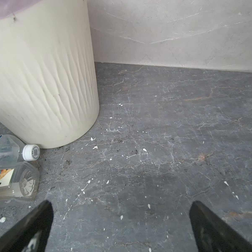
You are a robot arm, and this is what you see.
How far to the side of the end effector does the bin at pixel [16, 75] lie?
left 13.3 cm
To get the bin at pixel [16, 75] straight ahead of the gripper, up or down in its camera view?
up
